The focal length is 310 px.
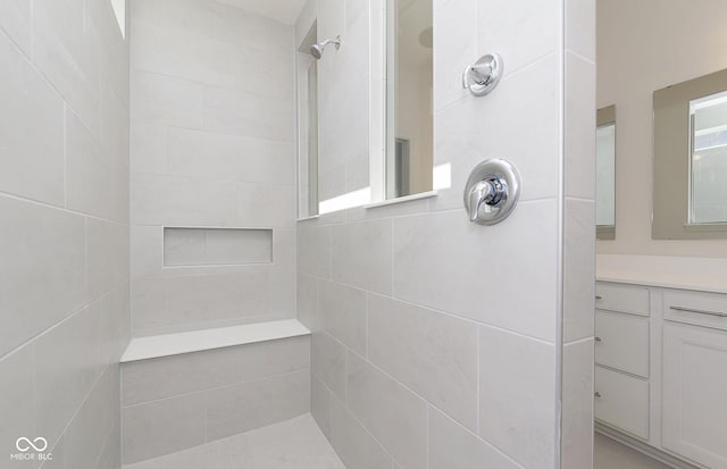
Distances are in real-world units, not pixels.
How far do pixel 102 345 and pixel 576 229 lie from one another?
64.4 inches

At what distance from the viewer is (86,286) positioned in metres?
1.01

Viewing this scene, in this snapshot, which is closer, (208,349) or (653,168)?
(653,168)

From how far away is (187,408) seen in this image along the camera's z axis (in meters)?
1.66

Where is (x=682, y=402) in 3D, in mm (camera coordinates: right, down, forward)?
(1282, 677, 1234)

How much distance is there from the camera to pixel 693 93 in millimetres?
1287

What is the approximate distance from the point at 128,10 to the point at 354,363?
2336 mm

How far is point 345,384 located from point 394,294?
0.68m

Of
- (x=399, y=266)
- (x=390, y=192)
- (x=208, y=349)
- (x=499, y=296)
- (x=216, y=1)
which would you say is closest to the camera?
(x=499, y=296)

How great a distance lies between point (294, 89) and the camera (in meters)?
2.26

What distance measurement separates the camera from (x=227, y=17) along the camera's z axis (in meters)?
2.06

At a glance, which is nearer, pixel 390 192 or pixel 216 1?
pixel 390 192

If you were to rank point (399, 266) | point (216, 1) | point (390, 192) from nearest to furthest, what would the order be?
point (399, 266)
point (390, 192)
point (216, 1)

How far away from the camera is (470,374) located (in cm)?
82

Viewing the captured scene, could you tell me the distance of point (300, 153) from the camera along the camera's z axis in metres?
2.26

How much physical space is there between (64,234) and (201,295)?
1.25 metres

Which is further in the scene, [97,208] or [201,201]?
[201,201]

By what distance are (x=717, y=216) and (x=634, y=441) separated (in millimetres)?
999

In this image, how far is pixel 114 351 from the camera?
4.63 ft

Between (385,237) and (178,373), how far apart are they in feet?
4.52

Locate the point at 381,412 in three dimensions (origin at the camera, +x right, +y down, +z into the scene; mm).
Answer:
(71, 717, 1233)

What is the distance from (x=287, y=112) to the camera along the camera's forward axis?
2.24 metres

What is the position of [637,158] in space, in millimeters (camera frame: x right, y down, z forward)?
(1216, -337, 1359)
